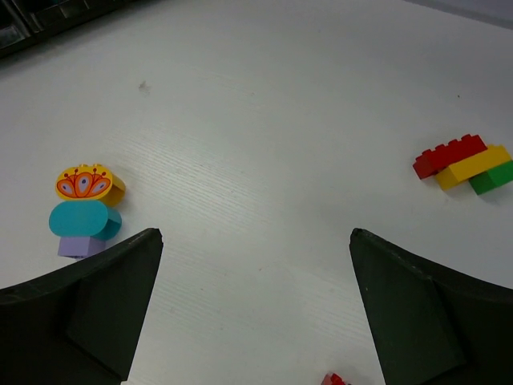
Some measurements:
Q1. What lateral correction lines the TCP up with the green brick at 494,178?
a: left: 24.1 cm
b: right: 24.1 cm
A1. b: right: 24.1 cm

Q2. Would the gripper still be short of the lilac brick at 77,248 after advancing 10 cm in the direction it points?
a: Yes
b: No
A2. b: No

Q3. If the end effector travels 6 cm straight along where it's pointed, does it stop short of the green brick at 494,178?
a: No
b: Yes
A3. b: Yes

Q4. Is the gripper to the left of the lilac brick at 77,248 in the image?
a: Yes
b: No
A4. b: No

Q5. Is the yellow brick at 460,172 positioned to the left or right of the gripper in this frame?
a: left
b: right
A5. b: right

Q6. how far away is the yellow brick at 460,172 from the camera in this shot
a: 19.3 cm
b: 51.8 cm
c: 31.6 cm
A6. c: 31.6 cm

